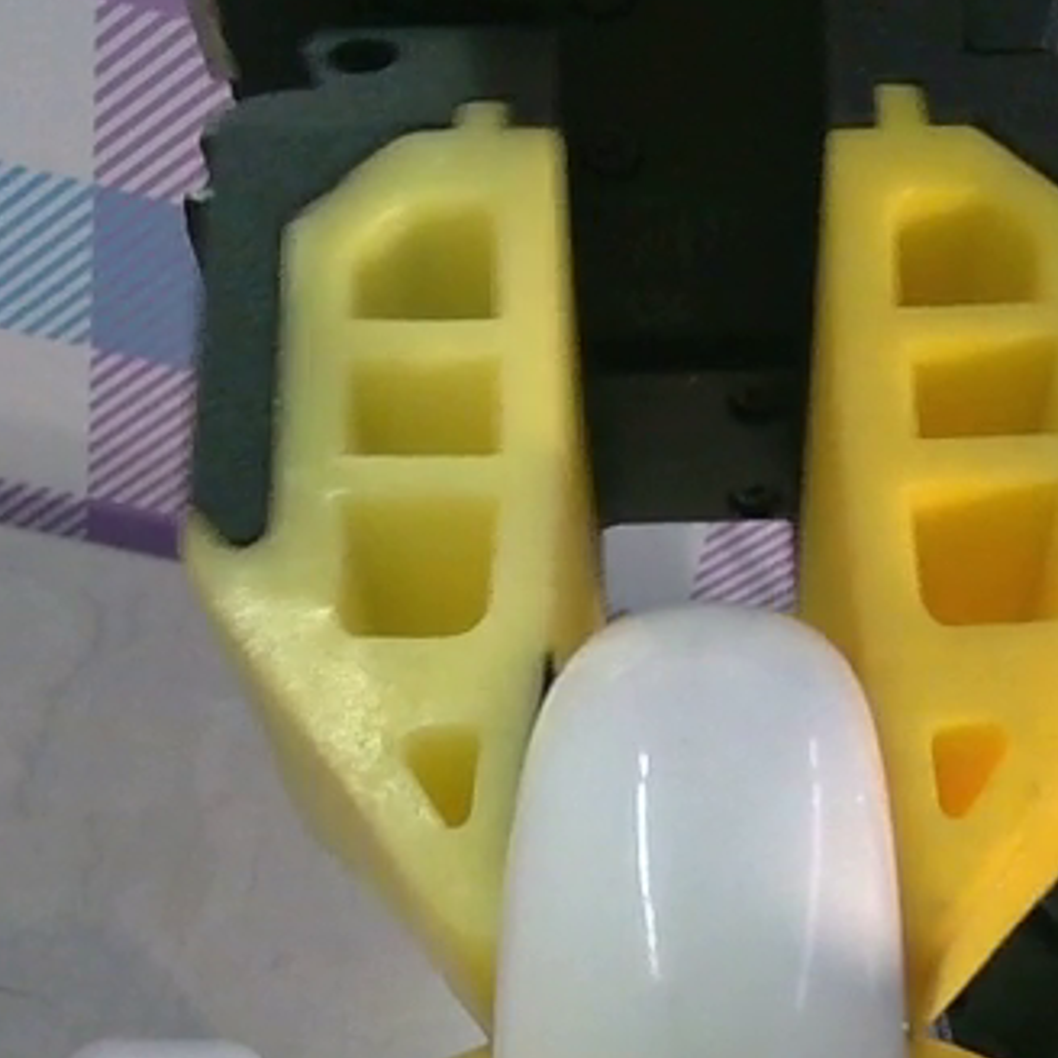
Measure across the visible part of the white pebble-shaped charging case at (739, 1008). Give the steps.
Physical span ≈ 2.0 cm
Edge pixels: (495, 1008), (904, 1008)
Span in the image = 904 - 495 = 409 px
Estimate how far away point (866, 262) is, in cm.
8.9
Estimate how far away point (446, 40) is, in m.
0.10
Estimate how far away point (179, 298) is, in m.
0.67
